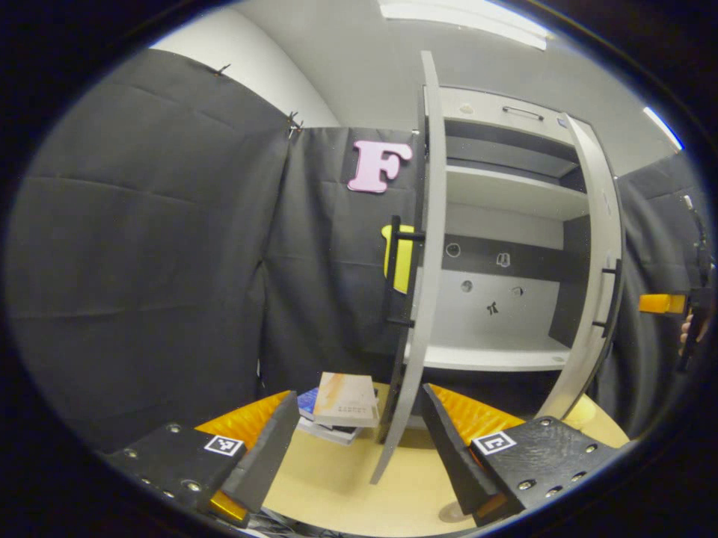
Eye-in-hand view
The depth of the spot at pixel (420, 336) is 20.6 centimeters.
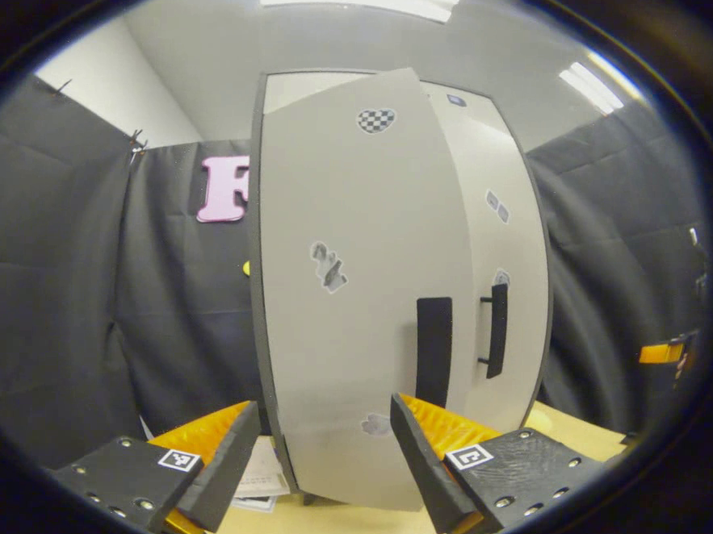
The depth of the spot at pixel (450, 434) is 8.9 centimeters.
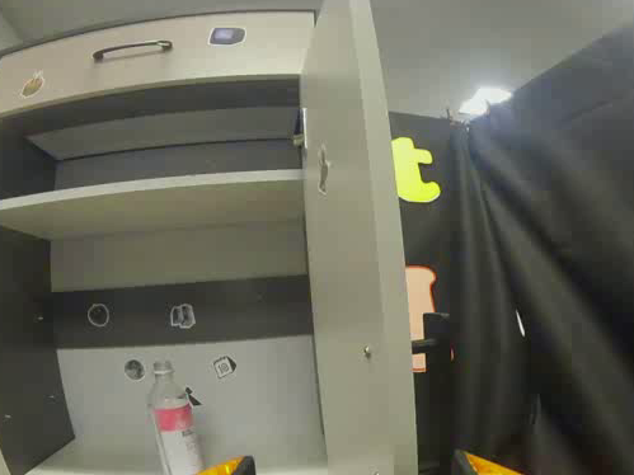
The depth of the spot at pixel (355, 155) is 25.9 centimeters.
